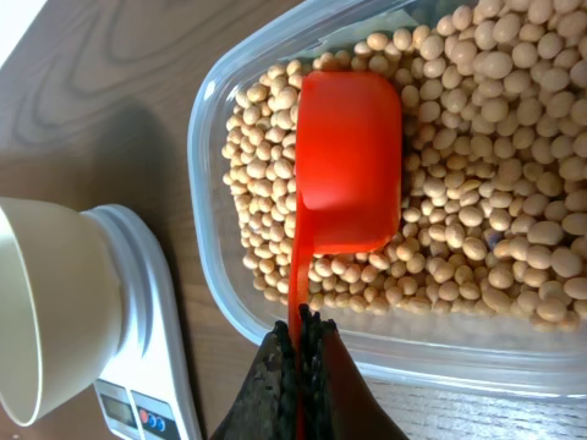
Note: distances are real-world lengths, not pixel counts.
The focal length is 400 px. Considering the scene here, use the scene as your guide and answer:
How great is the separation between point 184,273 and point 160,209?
56 millimetres

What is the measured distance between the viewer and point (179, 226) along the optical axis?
0.305 m

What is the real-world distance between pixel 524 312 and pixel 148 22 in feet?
1.040

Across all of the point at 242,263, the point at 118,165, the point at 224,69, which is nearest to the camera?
the point at 224,69

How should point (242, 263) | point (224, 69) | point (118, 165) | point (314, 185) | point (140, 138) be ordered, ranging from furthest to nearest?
point (118, 165) > point (140, 138) > point (242, 263) > point (224, 69) > point (314, 185)

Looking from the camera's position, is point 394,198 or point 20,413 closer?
point 394,198

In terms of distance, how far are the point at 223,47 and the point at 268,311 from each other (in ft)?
0.586

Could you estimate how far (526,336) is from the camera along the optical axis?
0.108 m

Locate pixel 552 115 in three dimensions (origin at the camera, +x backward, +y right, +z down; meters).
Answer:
(-0.102, 0.067, -0.027)

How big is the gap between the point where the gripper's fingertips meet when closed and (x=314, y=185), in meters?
0.050

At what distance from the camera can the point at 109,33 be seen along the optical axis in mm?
344

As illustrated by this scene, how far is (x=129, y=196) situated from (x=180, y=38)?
0.475 ft

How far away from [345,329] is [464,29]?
0.103m

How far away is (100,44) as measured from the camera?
356mm

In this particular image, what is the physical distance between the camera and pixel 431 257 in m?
0.135

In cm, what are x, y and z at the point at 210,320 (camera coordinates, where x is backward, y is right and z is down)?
(-29.2, -6.1, 7.4)

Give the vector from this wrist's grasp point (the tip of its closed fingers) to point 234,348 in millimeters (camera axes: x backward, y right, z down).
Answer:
(-184, -41, 56)

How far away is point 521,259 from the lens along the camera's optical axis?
0.115m

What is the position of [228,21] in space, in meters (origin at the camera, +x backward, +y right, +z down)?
(-0.248, -0.041, -0.125)

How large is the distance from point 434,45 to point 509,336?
8.9 centimetres

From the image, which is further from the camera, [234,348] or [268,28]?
[234,348]

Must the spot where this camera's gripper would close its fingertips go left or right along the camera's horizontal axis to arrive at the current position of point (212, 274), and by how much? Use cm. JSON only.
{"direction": "left", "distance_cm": 3.3}

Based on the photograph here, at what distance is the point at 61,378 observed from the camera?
0.250 metres

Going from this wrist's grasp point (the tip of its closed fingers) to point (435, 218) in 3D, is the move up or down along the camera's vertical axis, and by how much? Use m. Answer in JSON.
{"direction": "up", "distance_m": 0.035}

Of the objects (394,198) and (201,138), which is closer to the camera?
(394,198)

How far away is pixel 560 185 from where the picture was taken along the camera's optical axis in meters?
0.106

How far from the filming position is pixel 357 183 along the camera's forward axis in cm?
11.5
